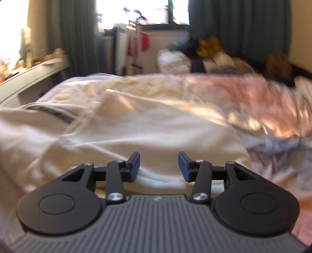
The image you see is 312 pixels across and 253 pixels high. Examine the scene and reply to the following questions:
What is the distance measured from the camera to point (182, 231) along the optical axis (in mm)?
39

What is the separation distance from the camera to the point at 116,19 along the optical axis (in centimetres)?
141.3

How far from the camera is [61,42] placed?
1360mm

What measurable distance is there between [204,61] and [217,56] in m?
0.12

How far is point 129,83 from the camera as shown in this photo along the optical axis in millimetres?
548

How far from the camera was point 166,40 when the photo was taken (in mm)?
1425

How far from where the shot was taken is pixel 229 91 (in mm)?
452

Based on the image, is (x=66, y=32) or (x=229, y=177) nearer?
(x=229, y=177)

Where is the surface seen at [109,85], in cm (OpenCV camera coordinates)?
(-19.3, -13.9, 53.1)

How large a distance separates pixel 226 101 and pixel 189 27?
1171 millimetres

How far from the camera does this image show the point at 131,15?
104.2 cm

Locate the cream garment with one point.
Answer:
[136,120]

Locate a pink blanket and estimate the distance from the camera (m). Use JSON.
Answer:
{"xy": [253, 97], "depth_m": 0.422}

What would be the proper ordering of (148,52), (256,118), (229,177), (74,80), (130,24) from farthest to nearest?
(148,52) → (130,24) → (74,80) → (256,118) → (229,177)

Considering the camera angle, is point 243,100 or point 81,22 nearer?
point 243,100

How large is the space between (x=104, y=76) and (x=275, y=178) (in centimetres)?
72.8

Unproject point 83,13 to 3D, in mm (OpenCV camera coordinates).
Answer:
(-897, -1270, 1183)

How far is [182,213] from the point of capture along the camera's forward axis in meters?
0.05

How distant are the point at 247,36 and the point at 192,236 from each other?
1850 mm
